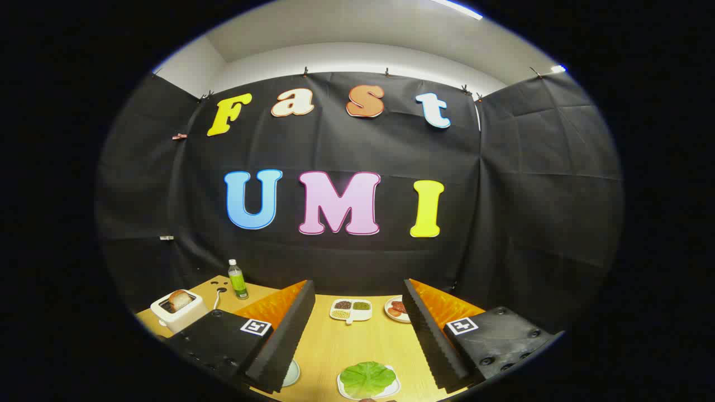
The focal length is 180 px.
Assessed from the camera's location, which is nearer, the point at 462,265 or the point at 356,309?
the point at 356,309

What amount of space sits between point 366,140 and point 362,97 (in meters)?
0.308

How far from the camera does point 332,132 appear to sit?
0.787m

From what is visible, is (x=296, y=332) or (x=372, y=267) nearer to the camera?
(x=296, y=332)

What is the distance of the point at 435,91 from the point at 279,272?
1451 millimetres

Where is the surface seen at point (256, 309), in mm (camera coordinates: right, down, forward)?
(-67, 73, 84)

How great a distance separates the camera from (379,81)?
2.634ft

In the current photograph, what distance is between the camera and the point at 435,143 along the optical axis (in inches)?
32.54

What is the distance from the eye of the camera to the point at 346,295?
2.629ft

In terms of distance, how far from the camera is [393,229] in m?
0.816

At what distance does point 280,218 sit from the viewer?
2.565 feet

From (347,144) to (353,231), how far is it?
455 millimetres

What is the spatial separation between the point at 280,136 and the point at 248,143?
0.615ft

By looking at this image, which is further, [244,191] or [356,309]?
[244,191]

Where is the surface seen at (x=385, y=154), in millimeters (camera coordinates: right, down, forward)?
(103, -282, 806)

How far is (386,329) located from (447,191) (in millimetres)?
744

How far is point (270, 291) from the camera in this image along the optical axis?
2.313 feet

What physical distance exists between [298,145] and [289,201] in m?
0.307

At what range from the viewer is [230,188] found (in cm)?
75.6

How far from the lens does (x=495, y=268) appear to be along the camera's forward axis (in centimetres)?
69.6

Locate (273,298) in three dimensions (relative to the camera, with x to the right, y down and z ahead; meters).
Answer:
(-0.063, 0.073, 0.102)

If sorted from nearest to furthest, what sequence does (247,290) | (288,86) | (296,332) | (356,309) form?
1. (296,332)
2. (356,309)
3. (247,290)
4. (288,86)

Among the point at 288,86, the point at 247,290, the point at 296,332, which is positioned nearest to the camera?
the point at 296,332
